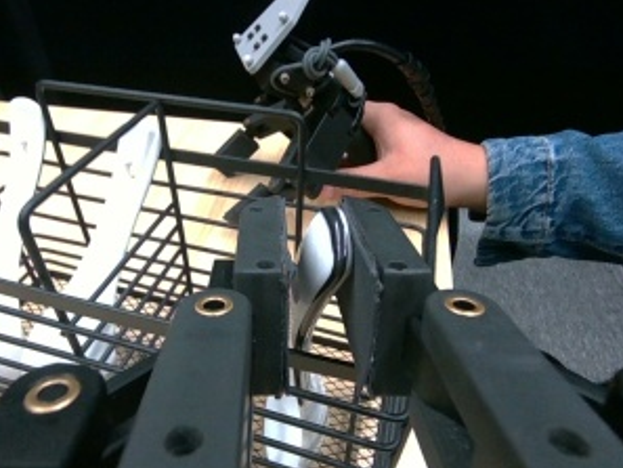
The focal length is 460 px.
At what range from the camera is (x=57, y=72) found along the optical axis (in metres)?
1.309

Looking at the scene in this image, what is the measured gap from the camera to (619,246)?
33.3 centimetres

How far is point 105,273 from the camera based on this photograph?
0.176 meters

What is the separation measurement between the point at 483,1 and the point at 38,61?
123.6 centimetres

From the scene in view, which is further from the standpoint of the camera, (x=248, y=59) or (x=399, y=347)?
(x=248, y=59)

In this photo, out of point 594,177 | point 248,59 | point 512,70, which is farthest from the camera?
point 512,70

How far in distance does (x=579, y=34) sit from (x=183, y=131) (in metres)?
0.659

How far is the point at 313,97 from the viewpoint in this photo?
1.007 feet

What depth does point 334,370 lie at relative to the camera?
0.310 feet

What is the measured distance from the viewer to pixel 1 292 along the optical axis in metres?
0.123

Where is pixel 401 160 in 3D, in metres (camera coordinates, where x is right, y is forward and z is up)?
(0.063, 0.330, 0.052)

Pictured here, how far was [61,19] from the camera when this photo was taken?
1194 mm

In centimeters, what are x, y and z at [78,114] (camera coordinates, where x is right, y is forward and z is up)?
(-25.9, 48.5, 13.3)

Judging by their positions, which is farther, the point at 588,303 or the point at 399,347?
the point at 588,303

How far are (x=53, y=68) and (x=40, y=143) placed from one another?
54.26 inches

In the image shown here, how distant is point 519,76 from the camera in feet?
2.650

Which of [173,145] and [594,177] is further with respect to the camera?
[173,145]

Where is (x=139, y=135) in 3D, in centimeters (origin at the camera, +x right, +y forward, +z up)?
(-6.8, 17.4, 3.9)

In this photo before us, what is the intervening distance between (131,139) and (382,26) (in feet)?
2.449

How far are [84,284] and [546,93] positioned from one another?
0.849 metres

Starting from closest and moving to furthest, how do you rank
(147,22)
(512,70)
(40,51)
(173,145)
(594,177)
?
(594,177) → (173,145) → (512,70) → (147,22) → (40,51)

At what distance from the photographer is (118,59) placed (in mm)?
1231

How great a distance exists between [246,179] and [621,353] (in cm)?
104.4
